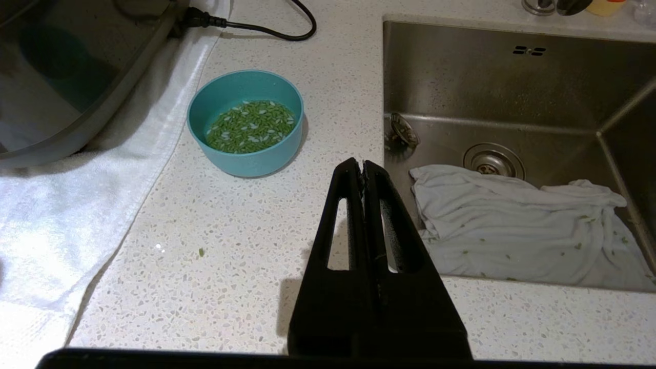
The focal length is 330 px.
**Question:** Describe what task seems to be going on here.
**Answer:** Kitchen work seems to be under way, with the gripper over a counter near a container of chopped green bits.

**Question:** Could you figure out which of the sink @ <512, 93> and the speckled countertop @ <231, 266> is farther away?
**Answer:** The sink is the more distant one.

**Question:** How far does the camera sit from the teal bowl @ <246, 123>?
**Answer:** About 36.1 cm from the camera.

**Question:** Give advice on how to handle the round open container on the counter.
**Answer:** Grip it gently by the rim or side and keep it level so nothing inside spills.

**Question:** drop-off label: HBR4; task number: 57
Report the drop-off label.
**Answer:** HBR4

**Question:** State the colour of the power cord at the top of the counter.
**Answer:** The power cord is black.

